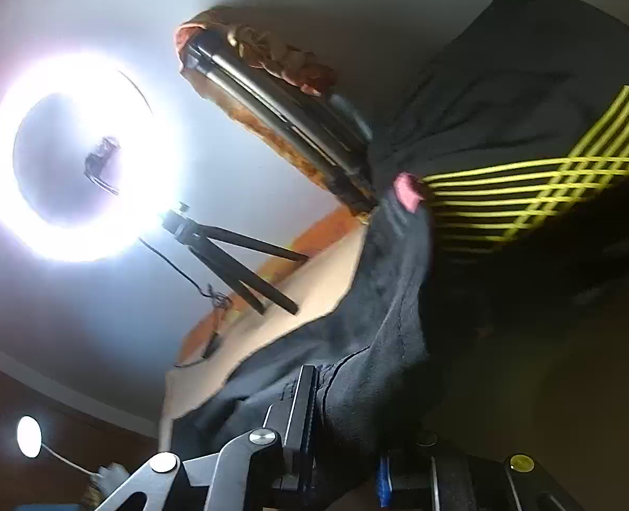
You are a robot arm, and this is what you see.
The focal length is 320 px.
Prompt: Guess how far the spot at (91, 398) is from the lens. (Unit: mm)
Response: 1340 millimetres.

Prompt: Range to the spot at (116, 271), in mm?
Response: 636 millimetres.

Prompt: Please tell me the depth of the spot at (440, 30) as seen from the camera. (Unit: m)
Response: 0.305 metres.

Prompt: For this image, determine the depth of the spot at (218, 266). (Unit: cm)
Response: 39.5 centimetres.

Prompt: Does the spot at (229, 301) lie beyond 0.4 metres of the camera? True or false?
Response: True.

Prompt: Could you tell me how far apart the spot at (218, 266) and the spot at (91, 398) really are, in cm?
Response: 162.7 centimetres.

